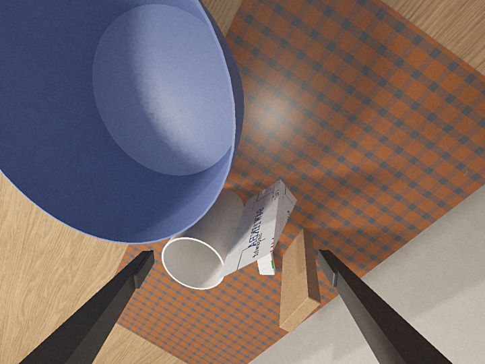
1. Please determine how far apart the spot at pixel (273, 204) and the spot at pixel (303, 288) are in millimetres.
87 mm
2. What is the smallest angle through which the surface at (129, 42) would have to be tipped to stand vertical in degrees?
90°
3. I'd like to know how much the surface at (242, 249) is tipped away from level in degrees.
90°
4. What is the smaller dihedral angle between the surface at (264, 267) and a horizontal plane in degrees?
0°
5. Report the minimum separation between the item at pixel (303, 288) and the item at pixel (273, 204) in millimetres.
39 mm
